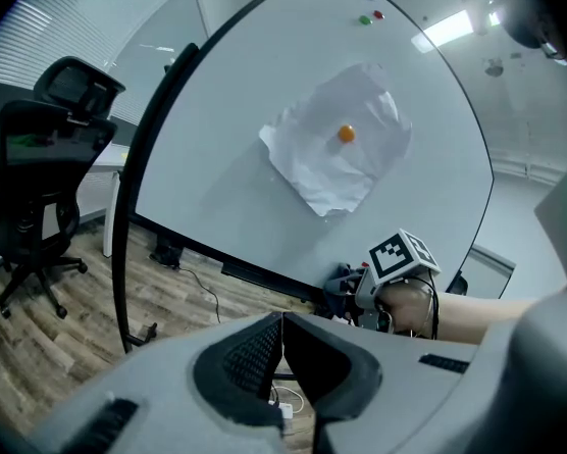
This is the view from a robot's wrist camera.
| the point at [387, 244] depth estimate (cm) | 19.7 |
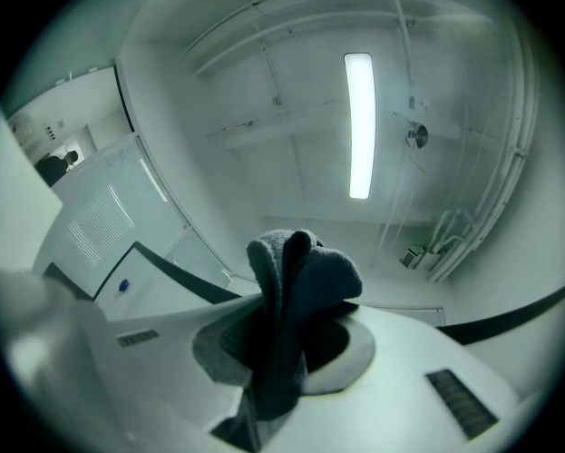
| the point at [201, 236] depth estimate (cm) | 178.6 |
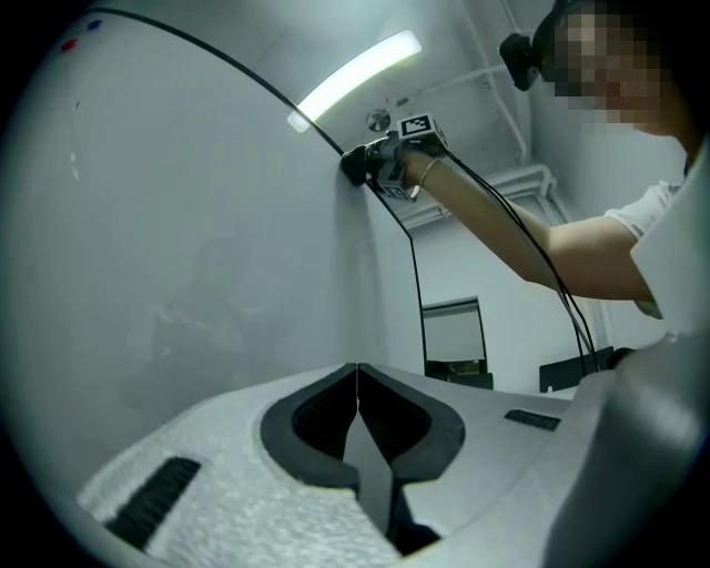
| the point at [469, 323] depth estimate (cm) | 161.5 |
